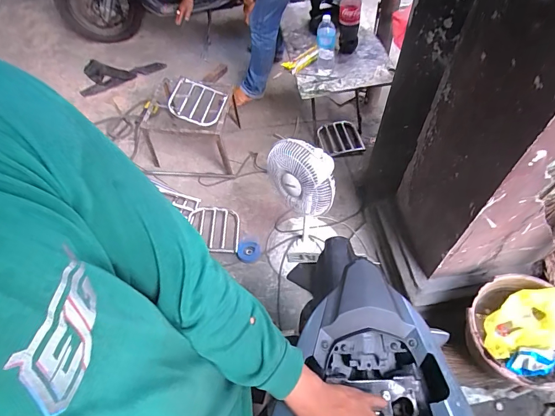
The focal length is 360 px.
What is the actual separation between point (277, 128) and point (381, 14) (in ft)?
2.679

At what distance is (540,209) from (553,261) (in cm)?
50.1

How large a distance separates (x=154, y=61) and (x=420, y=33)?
1922 mm

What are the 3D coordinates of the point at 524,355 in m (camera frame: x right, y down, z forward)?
(0.774, 0.462, 1.074)

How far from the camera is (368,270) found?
587 mm

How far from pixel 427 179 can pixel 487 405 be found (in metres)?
0.853

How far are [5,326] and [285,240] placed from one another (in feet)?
4.768

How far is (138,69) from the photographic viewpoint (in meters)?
2.458

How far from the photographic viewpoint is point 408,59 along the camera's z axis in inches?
49.62

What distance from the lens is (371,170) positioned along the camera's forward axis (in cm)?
170.5

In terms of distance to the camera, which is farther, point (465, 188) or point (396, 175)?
point (396, 175)

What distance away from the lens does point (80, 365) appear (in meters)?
0.225

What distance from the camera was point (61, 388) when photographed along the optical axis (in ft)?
0.694

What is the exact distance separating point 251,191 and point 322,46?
749mm

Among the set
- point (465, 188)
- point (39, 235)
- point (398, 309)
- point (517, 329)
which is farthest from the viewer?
point (517, 329)

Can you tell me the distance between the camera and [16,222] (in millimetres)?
210

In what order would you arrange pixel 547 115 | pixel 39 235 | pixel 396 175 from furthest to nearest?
pixel 396 175
pixel 547 115
pixel 39 235

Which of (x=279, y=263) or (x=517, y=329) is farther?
(x=279, y=263)

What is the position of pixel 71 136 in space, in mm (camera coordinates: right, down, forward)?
(-142, -49, 260)

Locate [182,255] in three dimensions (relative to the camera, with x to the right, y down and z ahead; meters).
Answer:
(-0.104, 0.053, 0.408)

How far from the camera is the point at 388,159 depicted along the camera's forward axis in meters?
1.576

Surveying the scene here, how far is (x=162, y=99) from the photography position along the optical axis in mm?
2103
